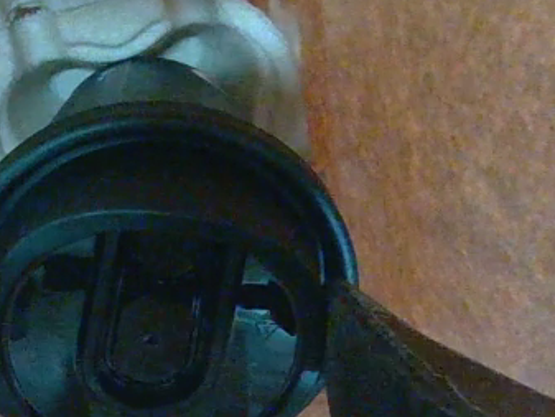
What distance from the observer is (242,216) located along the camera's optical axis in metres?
0.123

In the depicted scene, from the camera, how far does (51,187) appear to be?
12.4 centimetres

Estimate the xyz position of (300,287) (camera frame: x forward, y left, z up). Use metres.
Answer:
(0.131, -0.004, -0.014)

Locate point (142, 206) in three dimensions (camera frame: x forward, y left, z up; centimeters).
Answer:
(11.4, 2.2, 0.0)

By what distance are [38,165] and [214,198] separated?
3.5cm

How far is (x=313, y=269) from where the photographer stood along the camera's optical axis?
0.133 meters

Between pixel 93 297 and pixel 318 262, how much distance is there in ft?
0.142

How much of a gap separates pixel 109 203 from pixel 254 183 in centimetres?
3.1

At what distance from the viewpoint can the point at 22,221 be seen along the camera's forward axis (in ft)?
0.394

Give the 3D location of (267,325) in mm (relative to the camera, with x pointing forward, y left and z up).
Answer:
(139, 2, -23)

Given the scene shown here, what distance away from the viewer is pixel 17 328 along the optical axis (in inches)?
4.90

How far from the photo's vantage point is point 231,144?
13.2 centimetres

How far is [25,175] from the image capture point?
0.128 meters

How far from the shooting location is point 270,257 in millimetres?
126

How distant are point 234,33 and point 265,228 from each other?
0.320 feet

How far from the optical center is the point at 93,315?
0.127 metres
